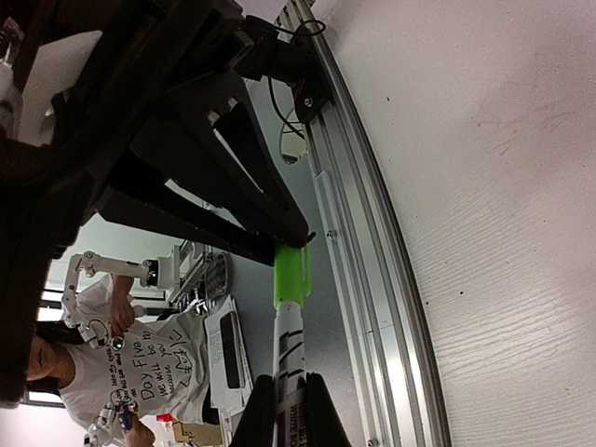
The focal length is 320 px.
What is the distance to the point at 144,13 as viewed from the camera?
0.069 metres

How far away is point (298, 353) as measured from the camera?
0.315 feet

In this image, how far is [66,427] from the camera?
2278 mm

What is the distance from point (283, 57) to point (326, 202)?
225 millimetres

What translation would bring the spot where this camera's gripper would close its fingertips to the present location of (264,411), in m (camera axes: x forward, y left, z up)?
(-0.023, 0.009, 0.004)

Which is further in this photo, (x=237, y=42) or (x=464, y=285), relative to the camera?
(x=464, y=285)

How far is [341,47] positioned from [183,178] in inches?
16.59

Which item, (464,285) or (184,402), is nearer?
(464,285)

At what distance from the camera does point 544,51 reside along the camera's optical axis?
179 mm

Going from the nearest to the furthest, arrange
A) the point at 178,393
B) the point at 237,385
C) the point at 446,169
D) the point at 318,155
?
the point at 446,169 → the point at 318,155 → the point at 237,385 → the point at 178,393

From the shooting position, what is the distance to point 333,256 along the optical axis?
37.8cm

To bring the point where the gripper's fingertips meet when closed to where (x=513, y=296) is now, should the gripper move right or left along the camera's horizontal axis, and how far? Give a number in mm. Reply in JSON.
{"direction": "right", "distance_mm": 167}

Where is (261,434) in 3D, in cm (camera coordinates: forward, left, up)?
(6.2, 0.7, -4.8)

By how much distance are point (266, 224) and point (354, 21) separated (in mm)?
420

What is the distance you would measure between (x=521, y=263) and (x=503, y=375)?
0.089 m

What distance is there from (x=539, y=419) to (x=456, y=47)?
0.338 meters

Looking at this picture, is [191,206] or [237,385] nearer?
[191,206]

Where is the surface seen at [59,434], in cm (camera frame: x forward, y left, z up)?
(215.1, 233.4, -211.5)

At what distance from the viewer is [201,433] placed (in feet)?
5.262

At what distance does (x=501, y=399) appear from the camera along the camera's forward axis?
0.189 meters

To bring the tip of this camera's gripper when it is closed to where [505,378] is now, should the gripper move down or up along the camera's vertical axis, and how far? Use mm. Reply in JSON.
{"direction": "down", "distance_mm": 69}

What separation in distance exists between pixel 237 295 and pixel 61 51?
1.932 ft

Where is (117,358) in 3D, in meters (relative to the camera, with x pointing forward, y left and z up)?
(0.818, 0.524, -0.405)

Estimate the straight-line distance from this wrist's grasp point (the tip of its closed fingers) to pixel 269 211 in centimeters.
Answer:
6.2

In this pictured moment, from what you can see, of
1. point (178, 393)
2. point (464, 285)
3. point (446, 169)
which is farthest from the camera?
point (178, 393)

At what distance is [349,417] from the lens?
316mm

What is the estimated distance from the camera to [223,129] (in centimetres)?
13.1
